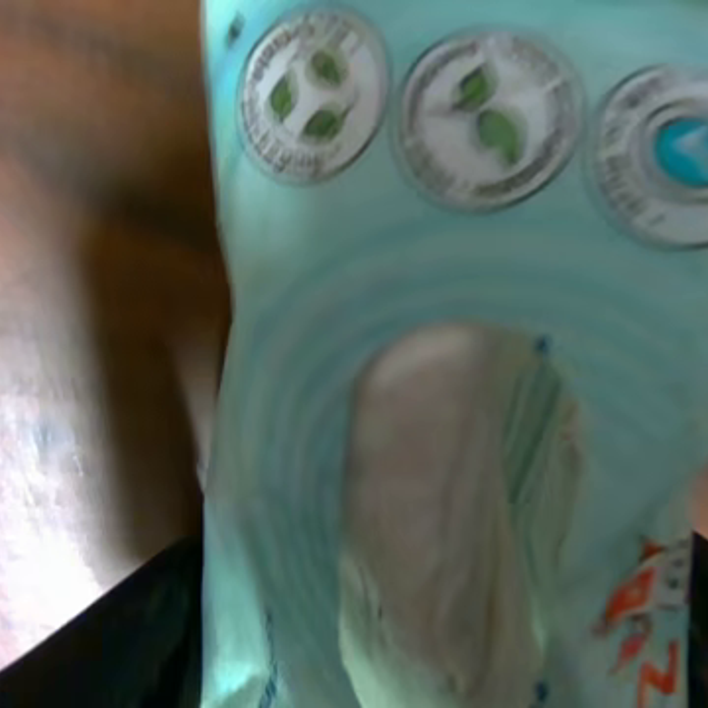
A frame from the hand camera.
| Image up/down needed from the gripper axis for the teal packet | up |
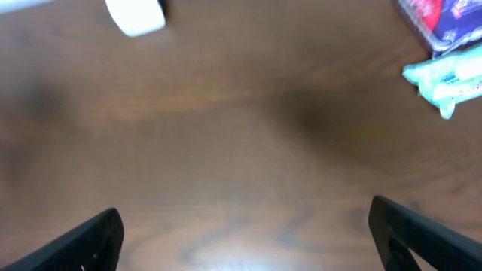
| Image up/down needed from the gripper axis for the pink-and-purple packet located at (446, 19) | up |
